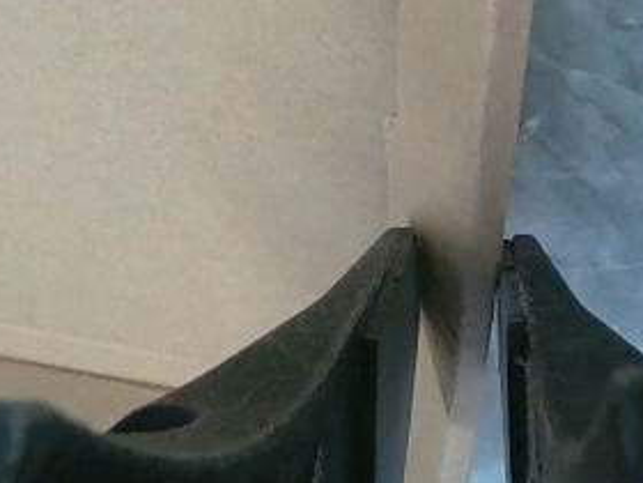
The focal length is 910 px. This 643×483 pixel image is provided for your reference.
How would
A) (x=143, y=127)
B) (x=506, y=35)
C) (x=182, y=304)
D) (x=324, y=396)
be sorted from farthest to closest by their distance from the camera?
(x=182, y=304) > (x=143, y=127) > (x=506, y=35) > (x=324, y=396)

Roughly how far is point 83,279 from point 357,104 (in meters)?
0.08

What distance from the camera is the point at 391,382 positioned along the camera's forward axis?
118 millimetres

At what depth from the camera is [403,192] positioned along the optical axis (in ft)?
0.51

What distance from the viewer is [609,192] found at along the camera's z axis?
0.15 meters

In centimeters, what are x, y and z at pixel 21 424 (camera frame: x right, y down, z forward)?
(-1.2, 0.7, 3.9)

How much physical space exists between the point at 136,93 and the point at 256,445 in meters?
0.11

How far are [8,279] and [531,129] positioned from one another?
122mm

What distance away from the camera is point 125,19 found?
15.5 cm

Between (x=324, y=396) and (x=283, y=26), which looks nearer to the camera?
(x=324, y=396)

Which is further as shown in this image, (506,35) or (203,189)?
(203,189)

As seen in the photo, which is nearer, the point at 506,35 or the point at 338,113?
the point at 506,35

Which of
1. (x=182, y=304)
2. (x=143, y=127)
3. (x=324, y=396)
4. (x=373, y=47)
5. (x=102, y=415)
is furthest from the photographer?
(x=102, y=415)

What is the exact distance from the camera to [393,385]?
12.1 centimetres

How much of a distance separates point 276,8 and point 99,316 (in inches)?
3.68

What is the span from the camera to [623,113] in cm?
13.8

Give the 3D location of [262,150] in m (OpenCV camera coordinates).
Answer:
(-0.010, -0.016, 0.165)

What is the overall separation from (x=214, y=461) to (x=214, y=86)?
114 mm

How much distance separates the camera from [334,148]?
6.29 inches

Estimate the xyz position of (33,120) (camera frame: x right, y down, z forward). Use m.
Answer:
(-0.052, -0.023, 0.177)

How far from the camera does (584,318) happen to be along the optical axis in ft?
0.34

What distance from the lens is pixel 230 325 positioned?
0.659ft

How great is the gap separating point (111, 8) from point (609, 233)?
0.305 ft
